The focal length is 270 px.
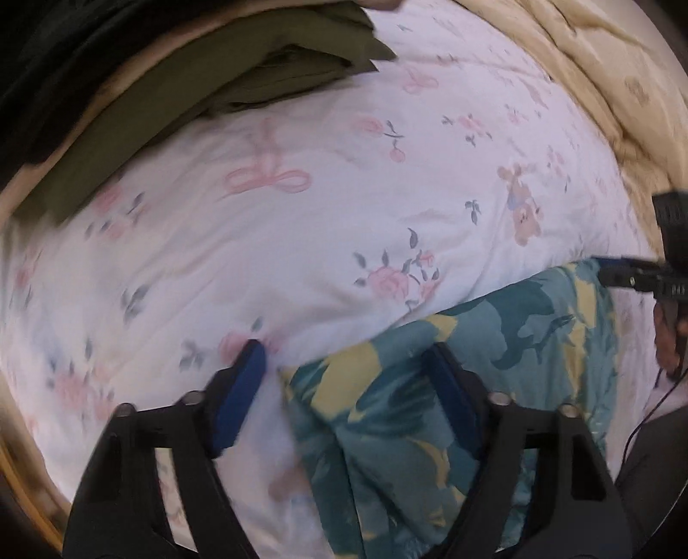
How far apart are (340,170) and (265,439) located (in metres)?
0.15

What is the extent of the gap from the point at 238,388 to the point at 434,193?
5.94 inches

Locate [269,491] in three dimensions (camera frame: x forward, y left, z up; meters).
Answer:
(0.095, 0.037, -0.106)

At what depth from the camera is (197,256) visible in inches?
4.60

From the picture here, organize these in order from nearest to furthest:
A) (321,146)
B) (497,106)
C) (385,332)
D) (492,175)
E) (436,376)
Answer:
(436,376), (385,332), (321,146), (492,175), (497,106)

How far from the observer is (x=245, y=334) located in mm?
114

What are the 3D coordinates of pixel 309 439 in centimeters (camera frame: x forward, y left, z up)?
(10.3, 1.6, -7.4)

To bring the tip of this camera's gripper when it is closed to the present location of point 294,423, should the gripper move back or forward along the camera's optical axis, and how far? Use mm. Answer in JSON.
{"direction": "back", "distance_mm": 25}

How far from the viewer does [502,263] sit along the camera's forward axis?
157 mm

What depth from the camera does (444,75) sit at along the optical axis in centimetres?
19.8

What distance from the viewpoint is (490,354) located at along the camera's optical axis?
0.398ft

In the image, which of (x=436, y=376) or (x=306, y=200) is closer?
(x=436, y=376)

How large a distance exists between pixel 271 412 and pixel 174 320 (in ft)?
0.21

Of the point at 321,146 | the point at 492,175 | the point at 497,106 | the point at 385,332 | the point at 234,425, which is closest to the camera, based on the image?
the point at 234,425

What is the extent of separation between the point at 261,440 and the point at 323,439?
0.03 metres

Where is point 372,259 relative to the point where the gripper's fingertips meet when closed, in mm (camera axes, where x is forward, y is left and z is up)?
(5, -15, 44)

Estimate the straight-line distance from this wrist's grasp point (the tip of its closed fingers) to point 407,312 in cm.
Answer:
3.7

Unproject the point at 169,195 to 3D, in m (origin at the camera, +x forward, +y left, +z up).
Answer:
(0.119, 0.097, 0.045)

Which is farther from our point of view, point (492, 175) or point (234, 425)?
point (492, 175)

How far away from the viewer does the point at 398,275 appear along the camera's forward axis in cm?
13.7

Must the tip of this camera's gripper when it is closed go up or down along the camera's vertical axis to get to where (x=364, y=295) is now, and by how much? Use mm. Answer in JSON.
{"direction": "up", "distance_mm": 26}

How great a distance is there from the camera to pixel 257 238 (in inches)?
4.92

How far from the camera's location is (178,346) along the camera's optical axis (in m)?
0.11

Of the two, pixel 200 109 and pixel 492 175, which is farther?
pixel 492 175

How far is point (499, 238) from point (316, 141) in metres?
0.14

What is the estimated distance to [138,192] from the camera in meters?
0.11

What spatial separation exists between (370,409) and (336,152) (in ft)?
0.45
